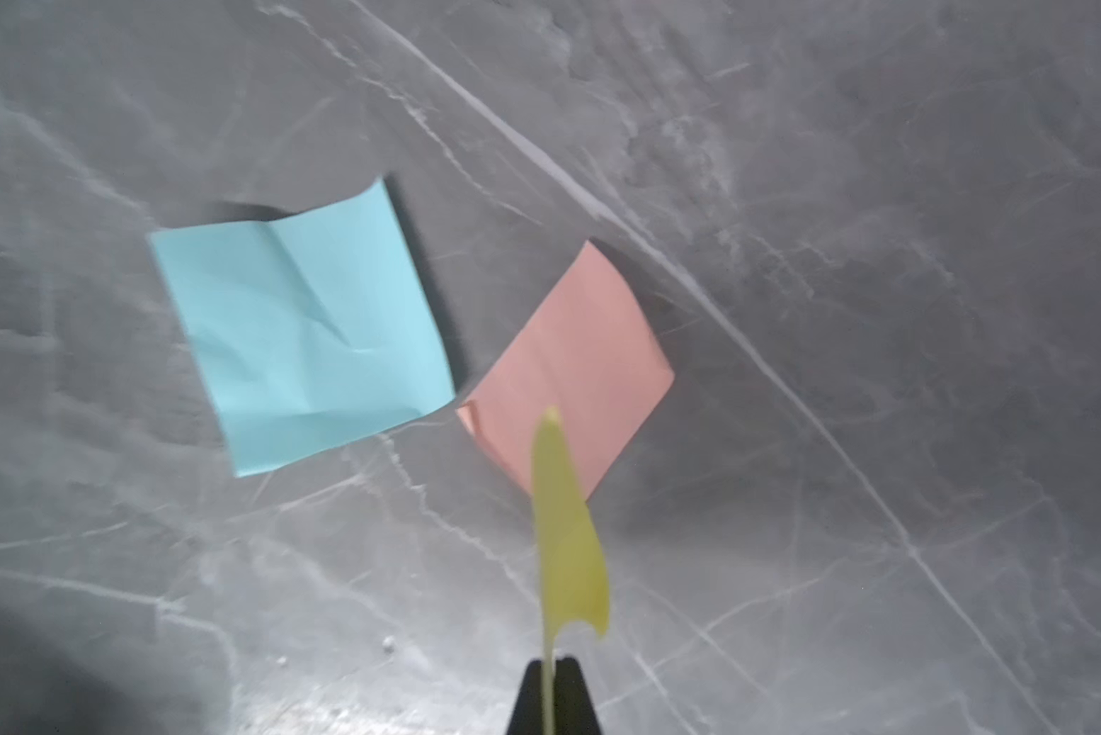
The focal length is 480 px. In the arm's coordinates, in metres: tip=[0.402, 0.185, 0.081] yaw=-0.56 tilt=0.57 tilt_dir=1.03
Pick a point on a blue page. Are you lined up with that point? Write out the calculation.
Blue page: at (299, 296)
Where the gripper would land: (542, 598)
Offset right in the image ~ -0.084 m
Offset up in the image ~ 0.095 m
Image right, in the arm's axes = (cos(yaw), sin(yaw)) = (cos(-0.56), sin(-0.56)) = (0.847, -0.531)
Image up, in the arm's axes = (-sin(yaw), cos(yaw)) = (0.531, 0.847)
Move = offset right * image right + offset up * image up = -0.084 * (0.847, -0.531) + 0.095 * (0.531, 0.847) = (-0.021, 0.125) m
Target = tip + move = (0.402, 0.185) + (-0.021, 0.125) = (0.381, 0.310) m
Length of the move = sqrt((-0.021)**2 + 0.125**2) = 0.127 m
Lined up (within 0.02 m)? 0.127 >= 0.02, so no
